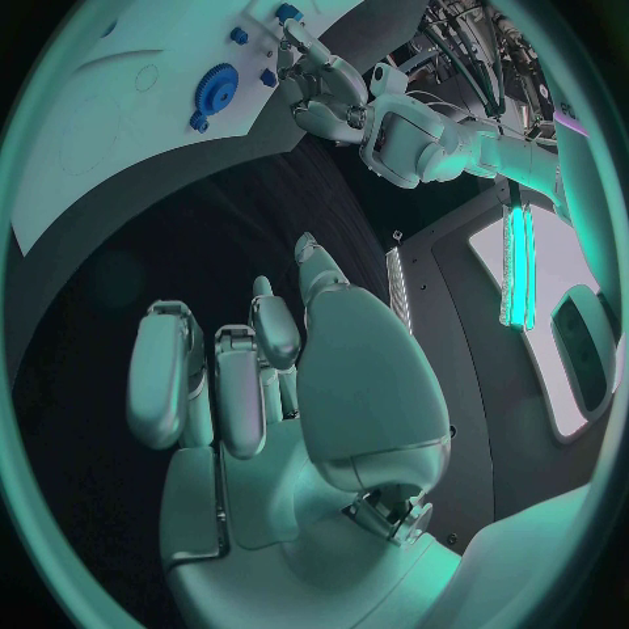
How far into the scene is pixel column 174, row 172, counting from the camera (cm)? Roughly 20.0 cm from the viewpoint.
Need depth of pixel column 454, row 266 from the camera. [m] About 1.814 m from the camera.
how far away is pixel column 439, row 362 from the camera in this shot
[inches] That's 57.7 in.
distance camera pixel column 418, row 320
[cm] 189.8 cm from the camera.
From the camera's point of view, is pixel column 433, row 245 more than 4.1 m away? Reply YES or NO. NO
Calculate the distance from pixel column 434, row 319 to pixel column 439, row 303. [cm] Estimated: 19.2 cm.
